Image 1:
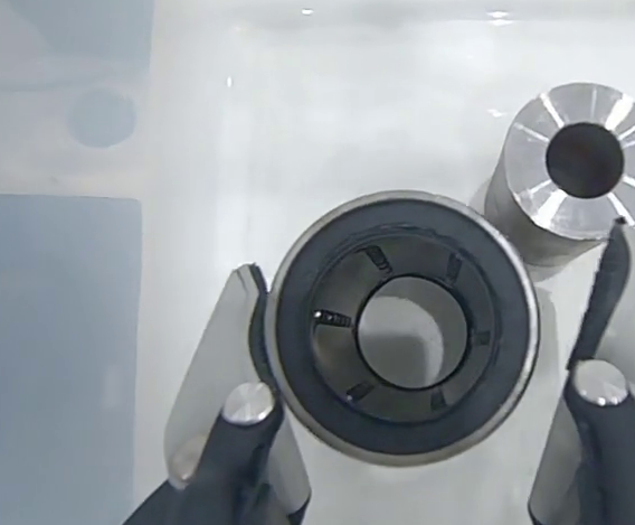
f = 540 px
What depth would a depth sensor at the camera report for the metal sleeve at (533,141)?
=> 12 cm.
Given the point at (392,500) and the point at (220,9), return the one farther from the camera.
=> The point at (220,9).
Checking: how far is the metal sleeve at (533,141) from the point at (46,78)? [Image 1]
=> 10 cm.
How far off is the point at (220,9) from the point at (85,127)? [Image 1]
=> 9 cm.
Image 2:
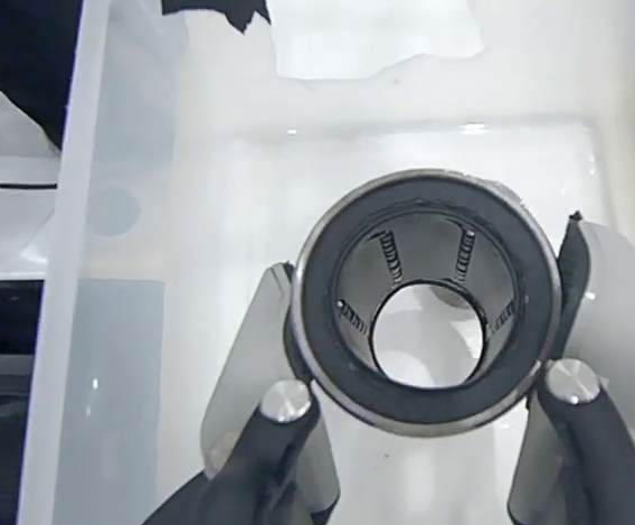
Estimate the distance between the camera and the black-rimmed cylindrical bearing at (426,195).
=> 11 cm.
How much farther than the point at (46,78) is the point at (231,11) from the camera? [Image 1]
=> 8 cm.
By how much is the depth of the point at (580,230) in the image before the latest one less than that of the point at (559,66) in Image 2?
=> 9 cm.
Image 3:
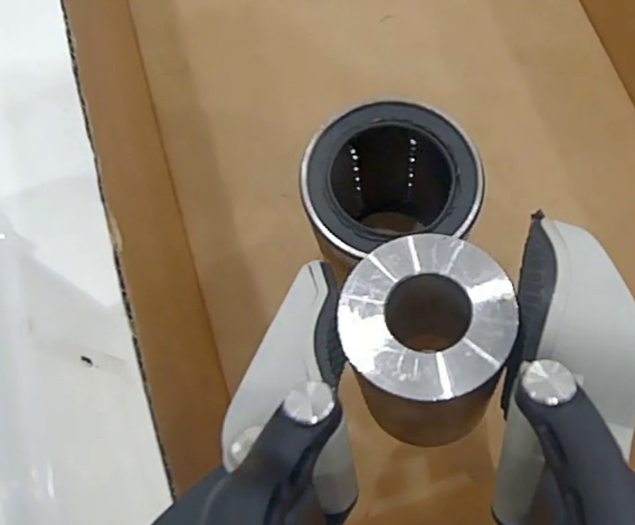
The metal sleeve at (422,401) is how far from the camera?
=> 10 cm.
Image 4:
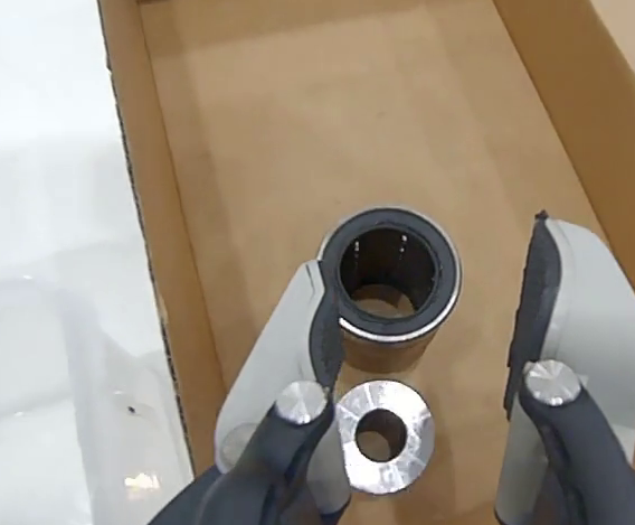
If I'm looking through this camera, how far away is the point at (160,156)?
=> 26 cm.
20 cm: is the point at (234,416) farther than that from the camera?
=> No.
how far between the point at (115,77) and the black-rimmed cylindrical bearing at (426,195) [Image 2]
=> 11 cm.
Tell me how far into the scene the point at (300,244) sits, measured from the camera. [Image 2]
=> 24 cm.
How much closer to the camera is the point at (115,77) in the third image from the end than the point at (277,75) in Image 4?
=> 12 cm.
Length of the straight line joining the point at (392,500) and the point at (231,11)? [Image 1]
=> 17 cm.
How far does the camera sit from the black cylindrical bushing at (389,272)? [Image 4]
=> 22 cm.
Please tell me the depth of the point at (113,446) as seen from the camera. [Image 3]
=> 16 cm.
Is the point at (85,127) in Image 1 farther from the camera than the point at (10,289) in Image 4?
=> No.
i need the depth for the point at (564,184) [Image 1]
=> 11 cm.
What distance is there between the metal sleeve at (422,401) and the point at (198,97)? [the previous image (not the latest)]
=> 18 cm.
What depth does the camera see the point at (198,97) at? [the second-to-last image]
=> 24 cm.
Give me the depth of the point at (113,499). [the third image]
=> 15 cm.
